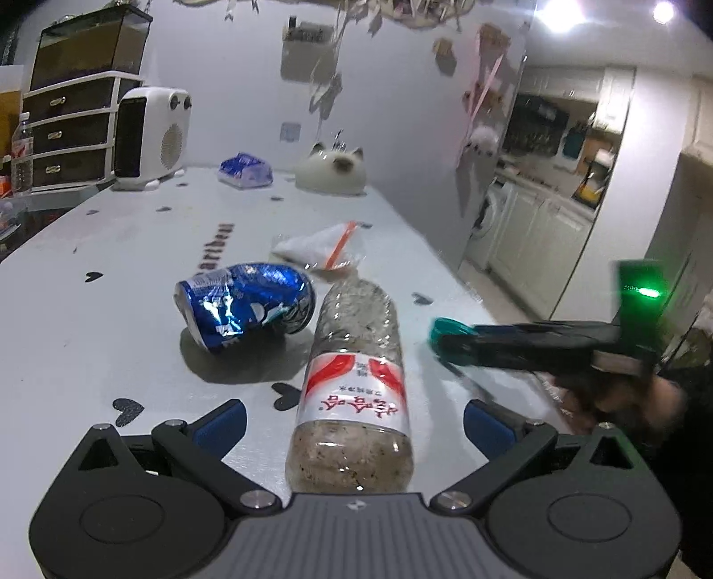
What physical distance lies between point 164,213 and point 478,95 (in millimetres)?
921

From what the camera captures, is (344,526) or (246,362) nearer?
(344,526)

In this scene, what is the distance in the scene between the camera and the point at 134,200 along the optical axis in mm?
506

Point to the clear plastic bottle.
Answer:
(352, 388)

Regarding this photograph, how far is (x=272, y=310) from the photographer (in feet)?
0.750

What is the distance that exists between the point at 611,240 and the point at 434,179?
4.142ft

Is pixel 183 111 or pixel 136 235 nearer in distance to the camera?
pixel 136 235

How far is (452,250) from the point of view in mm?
1123

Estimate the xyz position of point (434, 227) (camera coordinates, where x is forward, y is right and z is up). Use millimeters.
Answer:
(1060, 266, 328)

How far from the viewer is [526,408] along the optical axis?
26.8 centimetres

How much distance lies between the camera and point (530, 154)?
2577 millimetres

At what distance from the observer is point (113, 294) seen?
27.2 centimetres

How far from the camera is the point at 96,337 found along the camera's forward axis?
22.1 centimetres

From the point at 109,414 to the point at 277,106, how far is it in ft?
2.921

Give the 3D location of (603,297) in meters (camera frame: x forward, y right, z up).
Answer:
(1.477, 1.387, 0.157)

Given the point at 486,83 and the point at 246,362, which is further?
the point at 486,83

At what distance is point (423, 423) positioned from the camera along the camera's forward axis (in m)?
0.234

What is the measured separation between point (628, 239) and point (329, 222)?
1.691 m
